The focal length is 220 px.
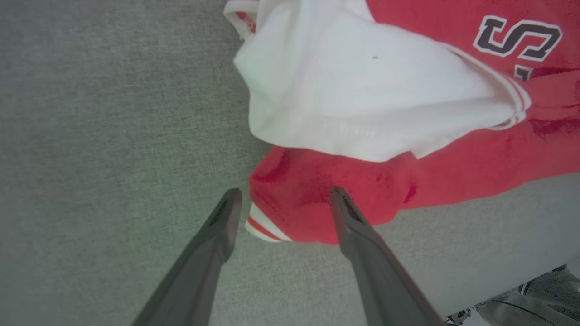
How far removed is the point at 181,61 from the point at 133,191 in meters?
0.070

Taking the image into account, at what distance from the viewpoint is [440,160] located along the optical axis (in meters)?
0.124

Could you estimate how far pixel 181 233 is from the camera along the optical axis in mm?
121

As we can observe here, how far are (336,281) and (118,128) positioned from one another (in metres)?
0.163

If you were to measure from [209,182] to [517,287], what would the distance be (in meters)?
0.330

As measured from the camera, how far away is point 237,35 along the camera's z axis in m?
0.108

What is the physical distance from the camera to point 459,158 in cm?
12.7

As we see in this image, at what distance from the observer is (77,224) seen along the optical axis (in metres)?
0.109

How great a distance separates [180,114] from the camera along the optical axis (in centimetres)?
10.8

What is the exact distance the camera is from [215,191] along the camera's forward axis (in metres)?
0.120

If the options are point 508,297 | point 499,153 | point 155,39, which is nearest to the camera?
point 155,39

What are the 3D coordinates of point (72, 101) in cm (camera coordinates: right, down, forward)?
(-10.0, -2.6, 9.7)

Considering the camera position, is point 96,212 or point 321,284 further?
point 321,284

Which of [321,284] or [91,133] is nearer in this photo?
[91,133]

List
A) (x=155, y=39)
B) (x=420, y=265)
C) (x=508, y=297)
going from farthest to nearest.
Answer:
1. (x=508, y=297)
2. (x=420, y=265)
3. (x=155, y=39)

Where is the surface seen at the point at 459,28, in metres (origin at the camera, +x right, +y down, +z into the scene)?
(0.100, -0.076, 0.125)

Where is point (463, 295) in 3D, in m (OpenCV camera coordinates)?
(0.165, 0.132, 0.198)

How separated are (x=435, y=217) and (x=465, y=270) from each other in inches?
3.07

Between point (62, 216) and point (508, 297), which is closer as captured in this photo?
point (62, 216)

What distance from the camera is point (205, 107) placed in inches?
4.35

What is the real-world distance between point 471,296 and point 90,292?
307 millimetres

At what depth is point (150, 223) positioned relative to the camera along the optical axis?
0.381 feet

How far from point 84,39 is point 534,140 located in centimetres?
25.8
